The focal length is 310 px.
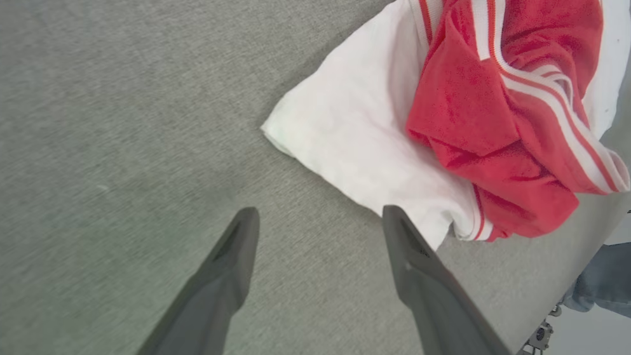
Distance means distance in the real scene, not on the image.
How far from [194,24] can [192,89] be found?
33 mm

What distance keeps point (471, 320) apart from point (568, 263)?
28.8cm

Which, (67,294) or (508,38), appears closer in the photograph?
(67,294)

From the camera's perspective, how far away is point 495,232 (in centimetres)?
19.7

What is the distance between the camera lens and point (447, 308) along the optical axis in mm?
68

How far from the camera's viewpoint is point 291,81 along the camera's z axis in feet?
0.55

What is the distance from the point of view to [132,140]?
0.14 meters

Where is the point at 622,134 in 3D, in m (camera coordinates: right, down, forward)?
(0.320, -0.044, 0.302)

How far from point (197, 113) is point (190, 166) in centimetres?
2.5

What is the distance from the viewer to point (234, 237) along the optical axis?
0.09m

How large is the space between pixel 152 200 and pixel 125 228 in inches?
0.64

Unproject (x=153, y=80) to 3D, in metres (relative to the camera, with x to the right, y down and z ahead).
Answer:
(-0.075, -0.045, 0.144)

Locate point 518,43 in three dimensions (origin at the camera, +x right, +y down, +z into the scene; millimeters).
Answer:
(120, -80, 175)

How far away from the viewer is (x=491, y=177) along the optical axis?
0.16 meters

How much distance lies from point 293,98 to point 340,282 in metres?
0.10

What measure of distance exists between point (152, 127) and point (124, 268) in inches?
2.51

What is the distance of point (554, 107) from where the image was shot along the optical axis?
14.2 cm

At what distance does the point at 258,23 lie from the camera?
0.16 meters

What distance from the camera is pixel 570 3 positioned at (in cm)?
16.5
